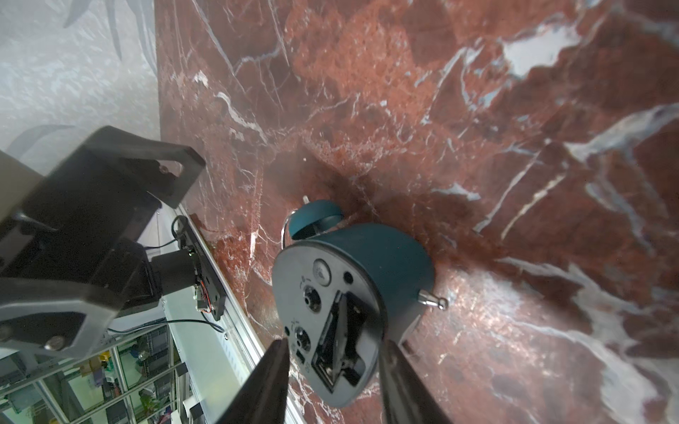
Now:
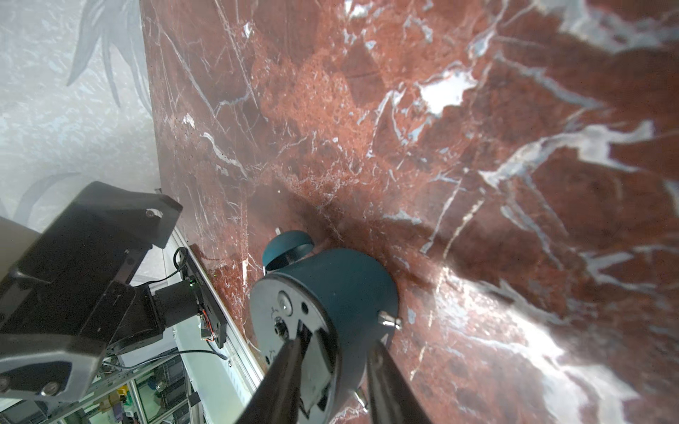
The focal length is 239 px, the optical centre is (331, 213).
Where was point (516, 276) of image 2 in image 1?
[591, 260]
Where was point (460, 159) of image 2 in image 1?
[542, 129]
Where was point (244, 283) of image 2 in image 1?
[251, 256]
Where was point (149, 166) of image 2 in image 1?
[149, 128]
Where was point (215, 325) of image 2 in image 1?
[213, 297]
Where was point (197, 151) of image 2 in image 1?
[208, 113]
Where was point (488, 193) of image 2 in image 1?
[572, 168]
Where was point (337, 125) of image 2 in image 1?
[388, 87]
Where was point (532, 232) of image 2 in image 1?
[621, 213]
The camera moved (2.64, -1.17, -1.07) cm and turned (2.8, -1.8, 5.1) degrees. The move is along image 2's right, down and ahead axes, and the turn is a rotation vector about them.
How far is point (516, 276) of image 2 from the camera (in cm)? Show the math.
Match in image 1: (591, 260)
Lens distortion: small
With the camera's turn undone = (591, 260) rotated by (-2.8, 1.8, -5.1) degrees = (614, 249)
Disparity in x = 614 - 516 = 98 px
Pixels from centre = 614 - 331 = 283 px
Depth = (focal length · move right - pixels from centre · move ahead) / disparity = (239 · 2.64 - 283 · (-1.07)) / 98 = (630.96 - (-302.81)) / 98 = 933.77 / 98 = 9.5 cm
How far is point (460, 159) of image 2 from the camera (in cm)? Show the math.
Match in image 1: (542, 129)
Lens distortion: small
With the camera's turn undone = (542, 129) rotated by (-2.8, 1.8, -5.1) degrees = (544, 121)
Disparity in x = 544 - 460 = 84 px
Pixels from centre = 544 - 331 = 213 px
Depth = (focal length · move right - pixels from centre · move ahead) / disparity = (239 · 2.64 - 213 · (-1.07)) / 84 = (630.96 - (-227.91)) / 84 = 858.87 / 84 = 10.2 cm
